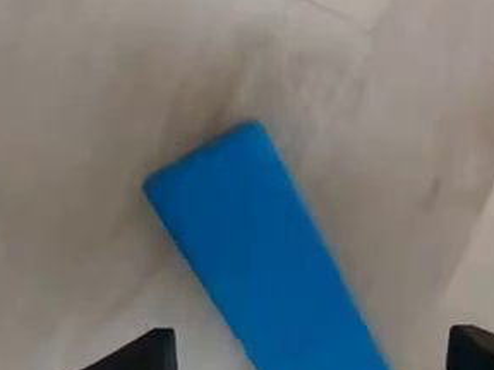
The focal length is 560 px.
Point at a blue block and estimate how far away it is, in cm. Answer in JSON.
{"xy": [278, 295], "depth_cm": 12.8}
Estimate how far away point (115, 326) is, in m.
0.137
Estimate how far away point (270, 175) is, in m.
0.119
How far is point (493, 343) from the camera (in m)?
0.096
